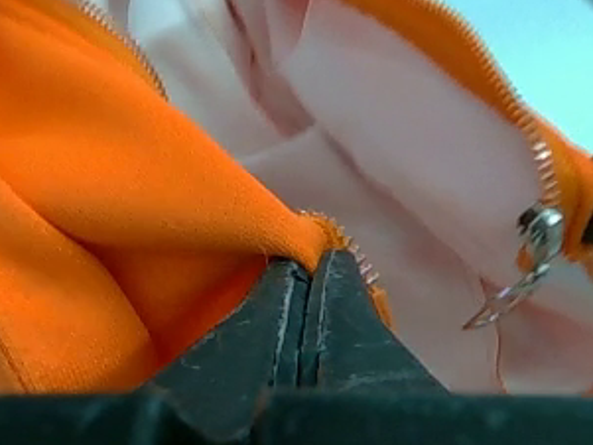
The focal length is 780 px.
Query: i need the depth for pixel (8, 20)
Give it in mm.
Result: Estimated at 191 mm.
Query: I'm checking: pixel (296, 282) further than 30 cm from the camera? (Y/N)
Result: N
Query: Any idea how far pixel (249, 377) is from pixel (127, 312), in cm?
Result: About 6.9 cm apart.
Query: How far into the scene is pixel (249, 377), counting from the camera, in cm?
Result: Roughly 8.7 cm.
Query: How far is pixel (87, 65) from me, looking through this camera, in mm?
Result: The depth is 172 mm.
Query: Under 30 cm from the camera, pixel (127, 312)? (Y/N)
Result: Y
